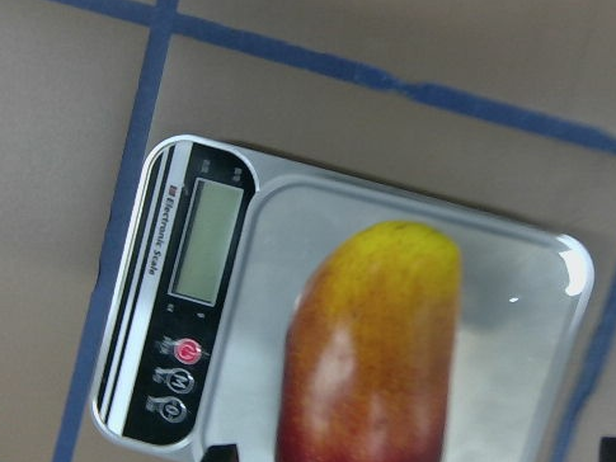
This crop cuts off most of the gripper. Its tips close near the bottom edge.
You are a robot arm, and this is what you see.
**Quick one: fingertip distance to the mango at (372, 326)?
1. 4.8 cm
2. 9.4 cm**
1. 4.8 cm

